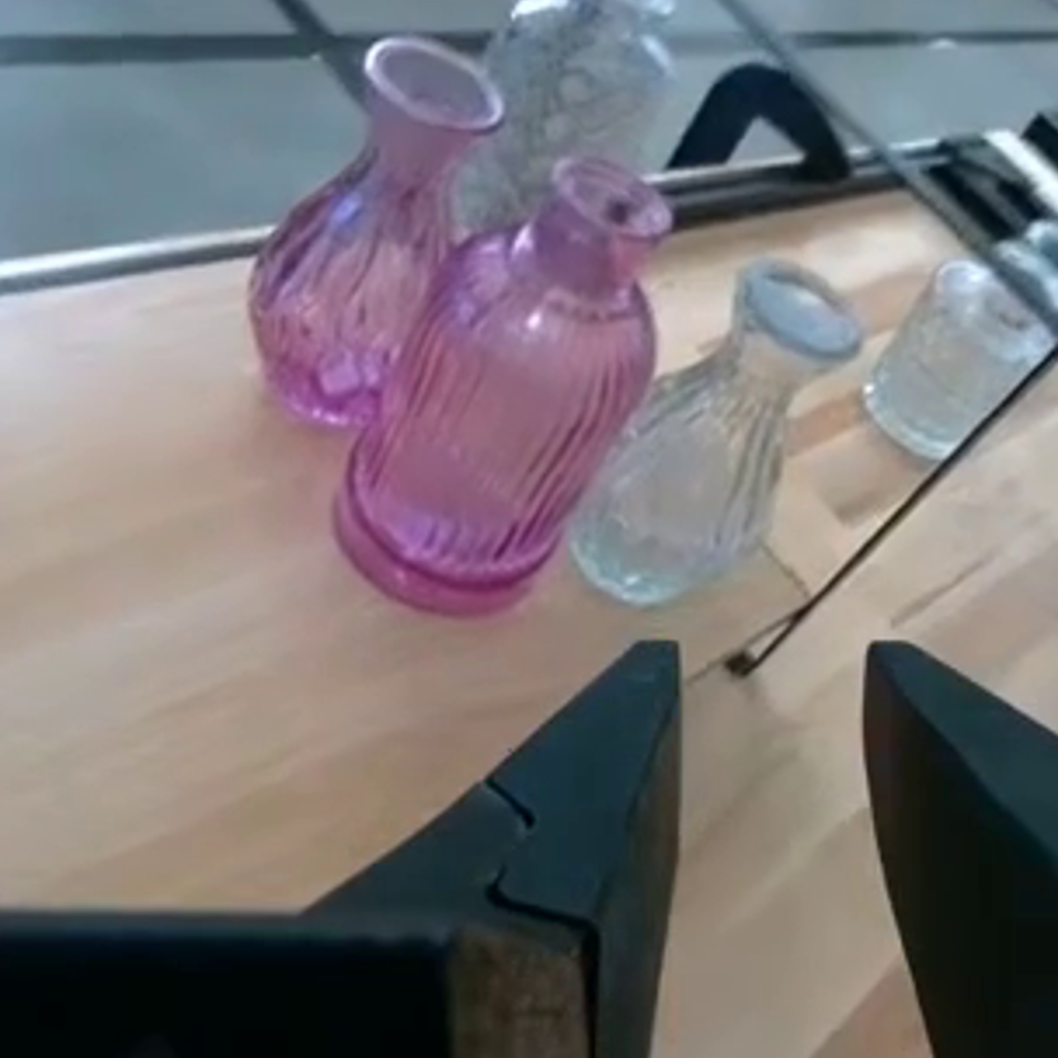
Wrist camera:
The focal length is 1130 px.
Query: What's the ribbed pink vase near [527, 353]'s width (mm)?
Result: 59 mm
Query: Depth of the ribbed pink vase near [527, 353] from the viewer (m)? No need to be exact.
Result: 0.28 m
